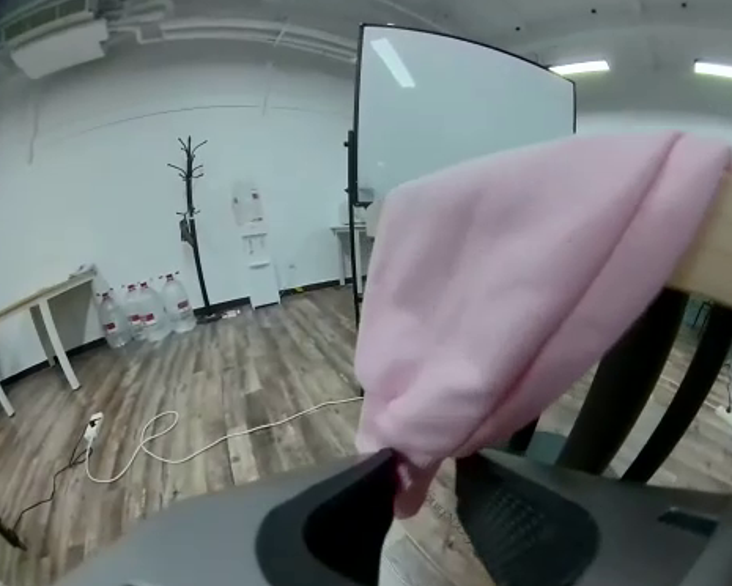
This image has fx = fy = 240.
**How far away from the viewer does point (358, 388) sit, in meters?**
1.096 m

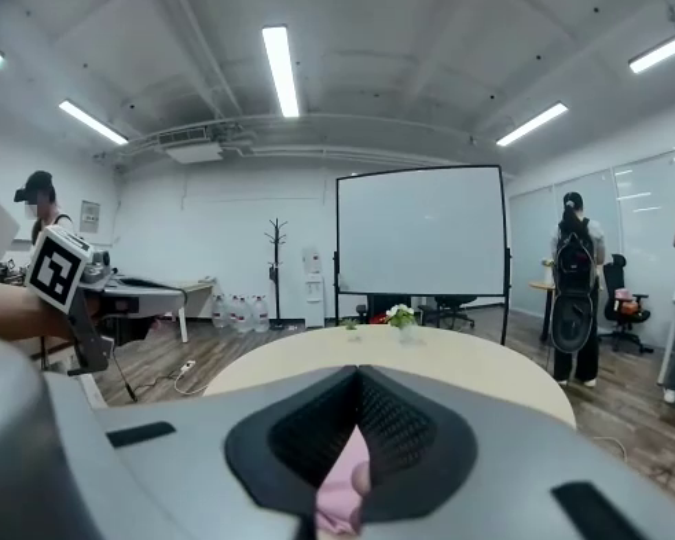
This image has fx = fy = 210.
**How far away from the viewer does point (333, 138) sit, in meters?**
3.201 m

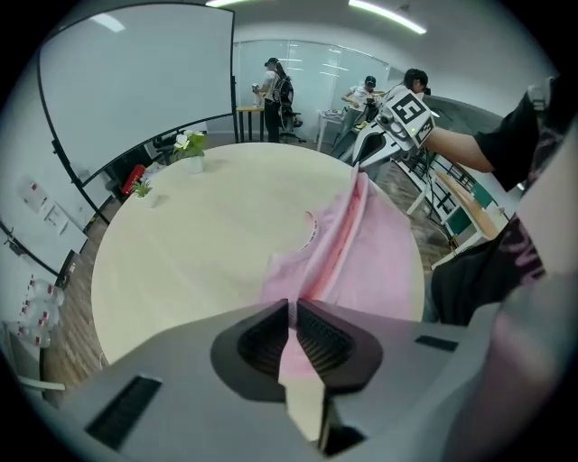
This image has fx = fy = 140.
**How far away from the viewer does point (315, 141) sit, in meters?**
3.034 m

